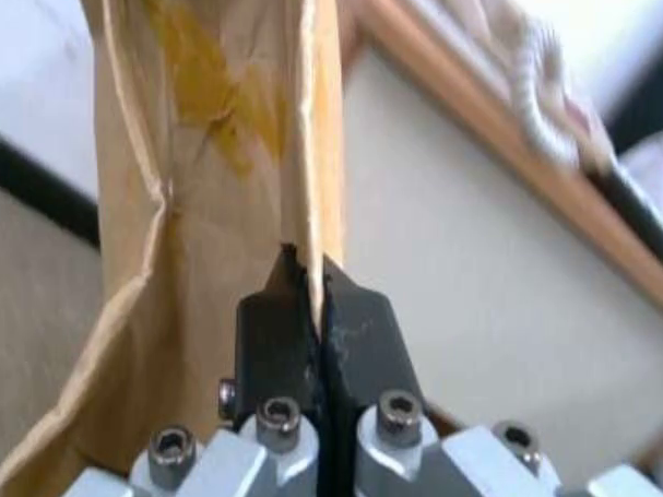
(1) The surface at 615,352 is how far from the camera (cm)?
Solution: 42.2 cm
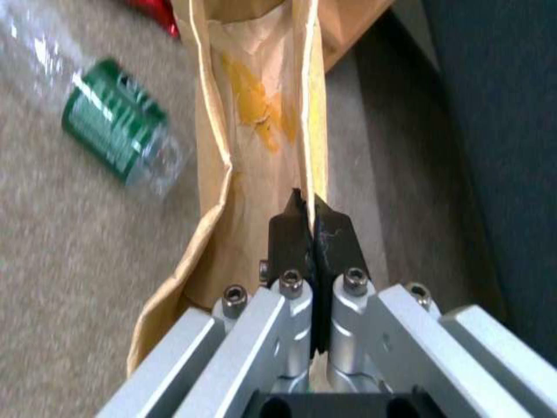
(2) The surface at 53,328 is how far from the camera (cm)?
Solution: 20.5 cm
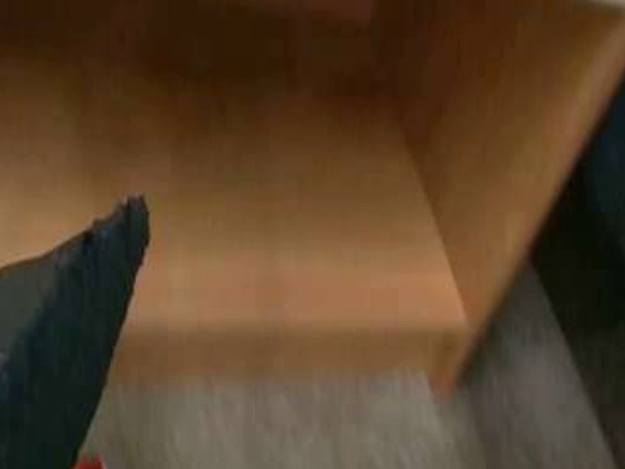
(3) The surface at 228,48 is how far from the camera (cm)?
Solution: 54.0 cm
